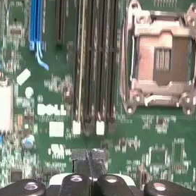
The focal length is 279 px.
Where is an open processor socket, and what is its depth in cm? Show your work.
Pixel: (163, 58)
Edges: (160, 105), (164, 12)
Size in the image = sqrt((164 - 160)^2 + (105 - 12)^2) = 93 px
Physical size ≈ 8.5 cm
Depth = focal length * physical size / size in the image = 279 * 8.5 / 93 = 25.5 cm
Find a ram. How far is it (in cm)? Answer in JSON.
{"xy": [82, 42], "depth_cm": 25.0}
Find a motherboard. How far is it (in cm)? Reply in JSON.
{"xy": [58, 92], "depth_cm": 25.4}
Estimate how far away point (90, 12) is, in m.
0.25
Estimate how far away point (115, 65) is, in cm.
25.2
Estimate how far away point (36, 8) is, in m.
0.24
